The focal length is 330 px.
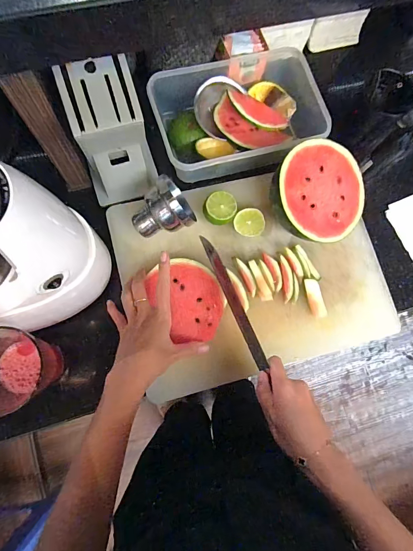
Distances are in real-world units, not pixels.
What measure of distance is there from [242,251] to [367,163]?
24.5cm

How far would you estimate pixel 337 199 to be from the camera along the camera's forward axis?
1.540ft

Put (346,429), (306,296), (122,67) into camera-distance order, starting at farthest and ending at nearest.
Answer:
1. (346,429)
2. (306,296)
3. (122,67)

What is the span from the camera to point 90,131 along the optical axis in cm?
35.6

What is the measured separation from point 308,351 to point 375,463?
3.691 feet

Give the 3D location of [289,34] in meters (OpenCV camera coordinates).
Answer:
(0.142, -0.411, 0.569)

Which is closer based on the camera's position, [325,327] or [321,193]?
[321,193]

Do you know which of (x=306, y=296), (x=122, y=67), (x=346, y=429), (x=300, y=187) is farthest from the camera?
(x=346, y=429)

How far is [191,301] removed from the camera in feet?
1.583

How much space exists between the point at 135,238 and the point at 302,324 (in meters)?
0.285

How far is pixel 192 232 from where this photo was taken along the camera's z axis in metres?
0.517

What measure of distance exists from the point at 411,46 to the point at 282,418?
2.636ft

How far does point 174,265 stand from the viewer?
0.481 m

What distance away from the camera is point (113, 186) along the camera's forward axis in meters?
0.492

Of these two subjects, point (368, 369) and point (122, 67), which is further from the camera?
point (368, 369)

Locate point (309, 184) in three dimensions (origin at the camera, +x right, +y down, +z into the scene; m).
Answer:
(0.141, -0.124, 0.455)

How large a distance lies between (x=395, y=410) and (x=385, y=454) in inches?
6.89

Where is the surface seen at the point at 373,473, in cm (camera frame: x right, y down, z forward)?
(64.6, 76.7, 128.8)

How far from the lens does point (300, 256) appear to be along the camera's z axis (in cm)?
50.6

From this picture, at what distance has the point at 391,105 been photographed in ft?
1.694

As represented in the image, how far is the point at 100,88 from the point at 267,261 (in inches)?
12.30

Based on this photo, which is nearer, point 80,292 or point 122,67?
point 122,67

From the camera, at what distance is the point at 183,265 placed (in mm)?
484
